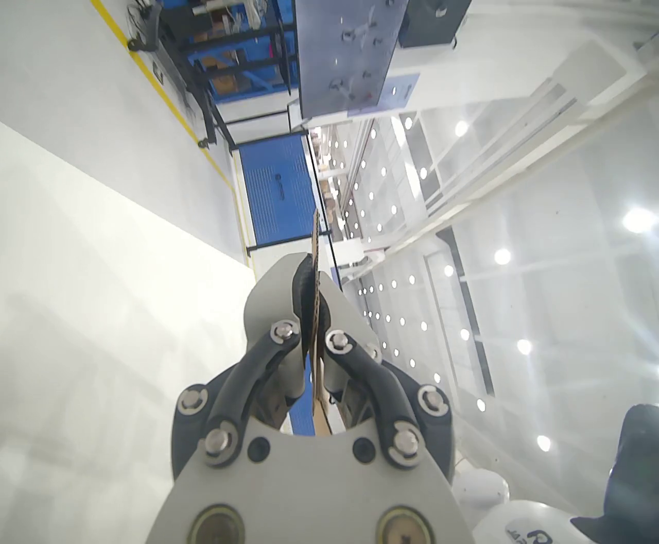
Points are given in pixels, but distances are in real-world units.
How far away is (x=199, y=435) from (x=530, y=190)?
4547 mm

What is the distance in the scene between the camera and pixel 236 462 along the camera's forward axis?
0.178 ft

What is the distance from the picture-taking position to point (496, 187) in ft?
12.464

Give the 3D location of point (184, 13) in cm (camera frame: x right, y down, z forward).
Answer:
(-86.4, -173.8, 146.9)

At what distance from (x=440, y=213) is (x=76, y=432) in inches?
203.12

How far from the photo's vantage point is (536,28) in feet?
8.324

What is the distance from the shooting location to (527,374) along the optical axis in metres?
3.593

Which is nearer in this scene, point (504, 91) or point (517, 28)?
point (517, 28)

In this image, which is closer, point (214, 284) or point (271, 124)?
point (214, 284)

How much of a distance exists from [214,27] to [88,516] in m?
2.833

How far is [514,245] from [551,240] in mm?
564

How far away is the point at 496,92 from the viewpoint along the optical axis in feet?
10.161

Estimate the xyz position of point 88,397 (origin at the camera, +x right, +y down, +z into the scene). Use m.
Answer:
(-0.177, 0.095, 0.180)

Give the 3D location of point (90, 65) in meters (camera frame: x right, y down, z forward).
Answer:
(-1.038, -0.976, 1.010)

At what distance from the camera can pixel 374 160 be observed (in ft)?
20.864

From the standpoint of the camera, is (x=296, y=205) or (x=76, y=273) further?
(x=296, y=205)

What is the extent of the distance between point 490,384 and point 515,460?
1263mm

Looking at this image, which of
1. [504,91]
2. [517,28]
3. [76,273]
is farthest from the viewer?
[504,91]

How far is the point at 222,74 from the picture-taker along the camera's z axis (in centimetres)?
204.9

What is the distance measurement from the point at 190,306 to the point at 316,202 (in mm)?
3192

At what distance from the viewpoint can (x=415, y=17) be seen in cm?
223.4

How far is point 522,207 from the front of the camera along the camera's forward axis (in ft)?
11.140

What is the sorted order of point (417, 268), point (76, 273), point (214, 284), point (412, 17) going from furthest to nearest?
point (417, 268), point (412, 17), point (214, 284), point (76, 273)
